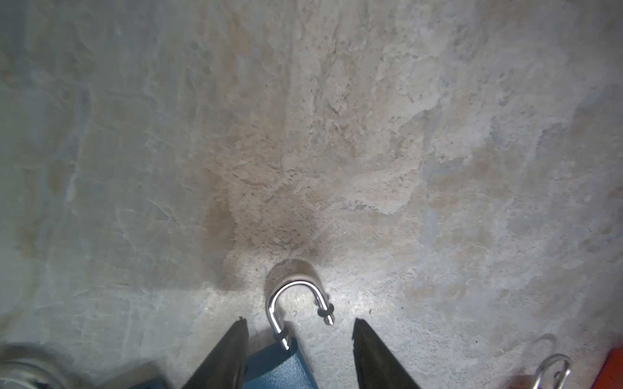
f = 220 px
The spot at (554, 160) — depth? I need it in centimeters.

12.7cm

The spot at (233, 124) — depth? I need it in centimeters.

9.3cm

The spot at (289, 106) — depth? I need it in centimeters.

9.5cm

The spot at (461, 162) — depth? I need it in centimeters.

11.7cm

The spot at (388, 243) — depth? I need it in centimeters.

12.1cm

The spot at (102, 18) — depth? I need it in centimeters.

7.7cm

